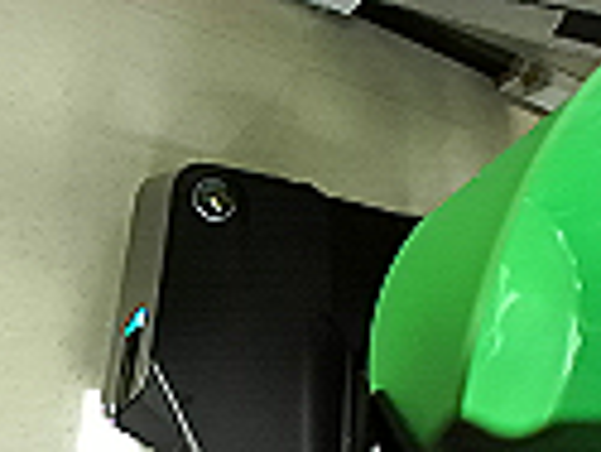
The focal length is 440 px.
more remote of the surface at (x=12, y=45) and the surface at (x=257, y=218): surface at (x=12, y=45)
the surface at (x=26, y=290) or the surface at (x=237, y=406) farther away: surface at (x=26, y=290)
viewer distance to the surface at (x=488, y=228) (metres): 0.106
